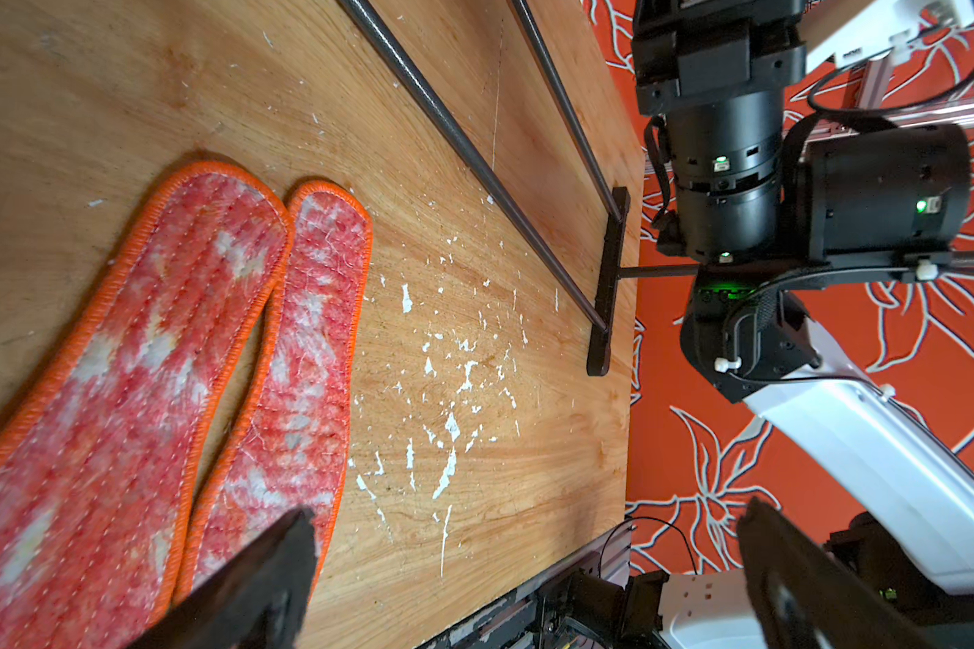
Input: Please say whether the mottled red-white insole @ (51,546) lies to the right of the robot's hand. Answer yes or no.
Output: No
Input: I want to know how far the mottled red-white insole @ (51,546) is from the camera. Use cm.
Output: 14.2
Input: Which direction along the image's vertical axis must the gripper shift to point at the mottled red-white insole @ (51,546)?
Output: down
